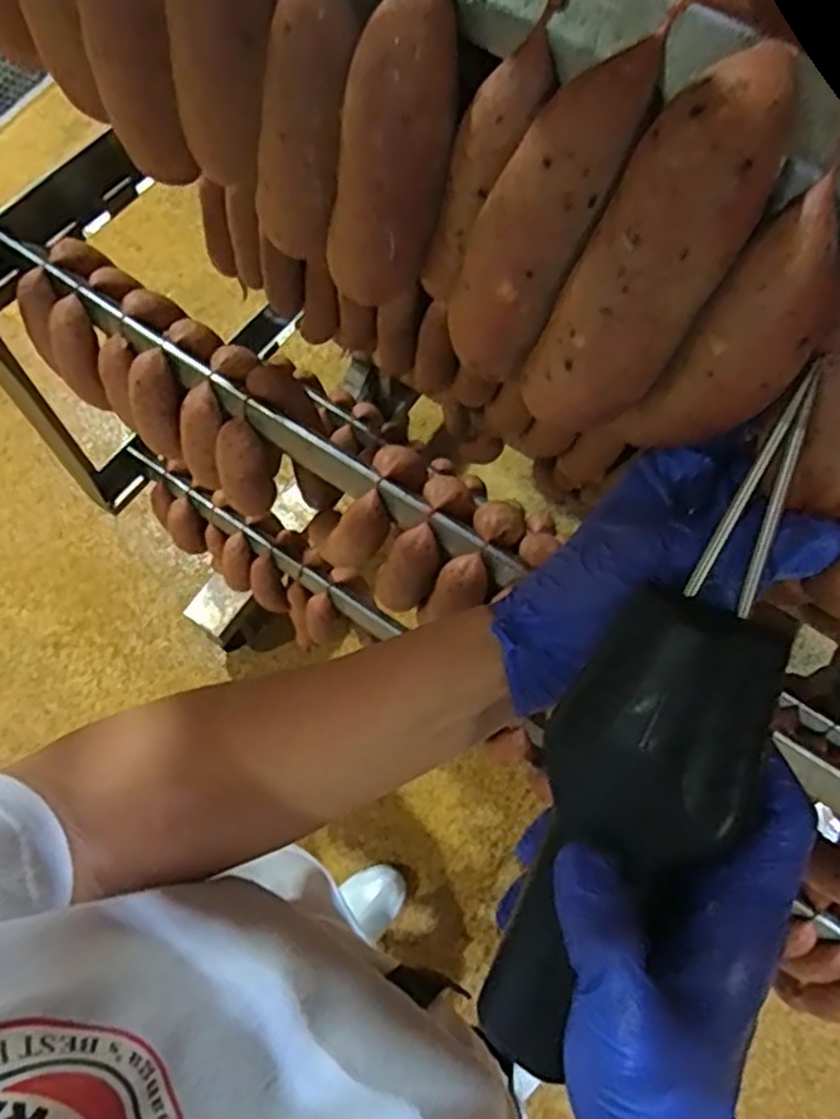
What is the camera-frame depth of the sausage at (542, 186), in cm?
23.1
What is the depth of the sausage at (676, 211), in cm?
21.6
